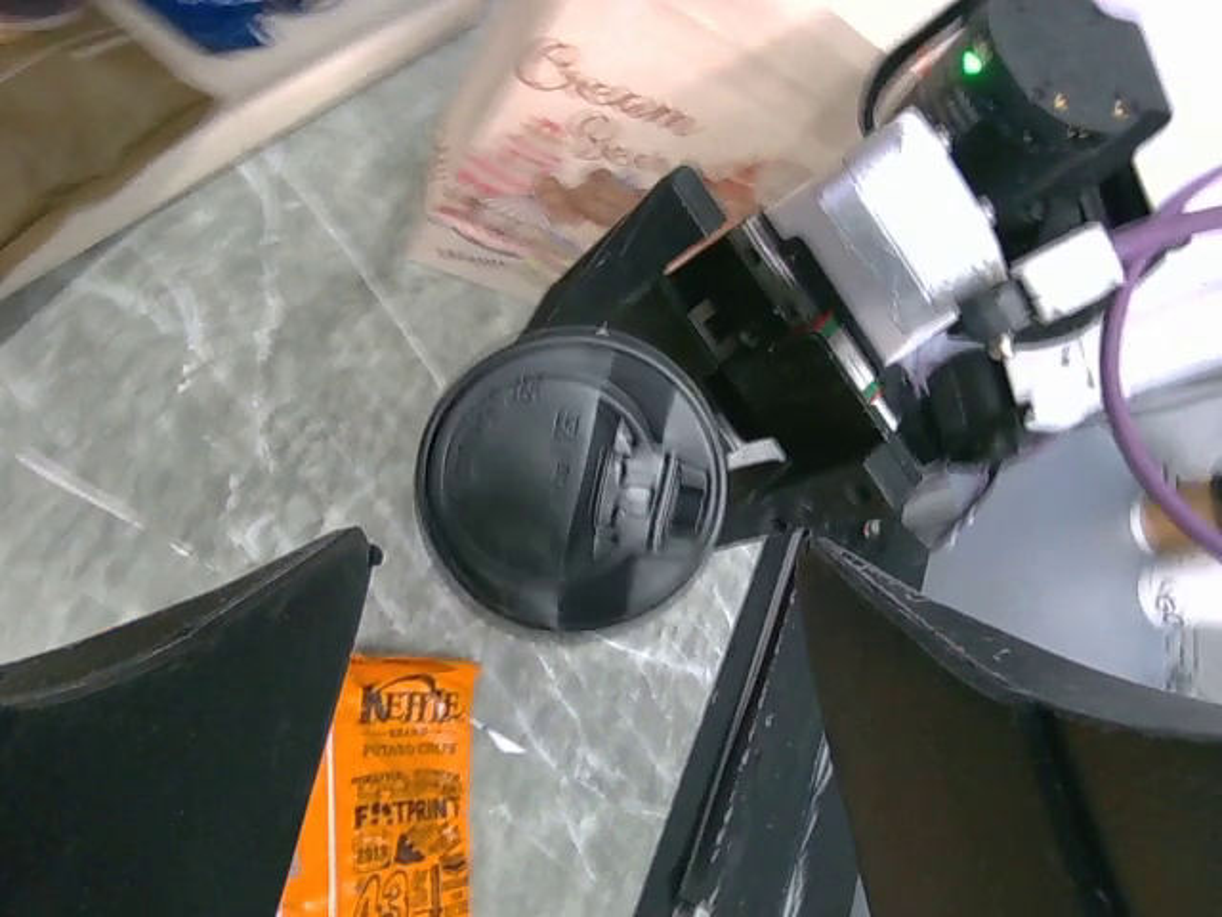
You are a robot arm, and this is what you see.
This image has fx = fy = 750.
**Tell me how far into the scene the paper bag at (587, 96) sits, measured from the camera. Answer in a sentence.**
The paper bag at (587, 96) is at a depth of 33.9 centimetres.

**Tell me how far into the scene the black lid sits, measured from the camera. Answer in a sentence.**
The black lid is at a depth of 20.5 centimetres.

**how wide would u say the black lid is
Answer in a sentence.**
The black lid measures 8.4 centimetres across.

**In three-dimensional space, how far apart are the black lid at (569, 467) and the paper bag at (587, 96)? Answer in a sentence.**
Measured point to point, the black lid at (569, 467) and the paper bag at (587, 96) are 21.5 centimetres apart.

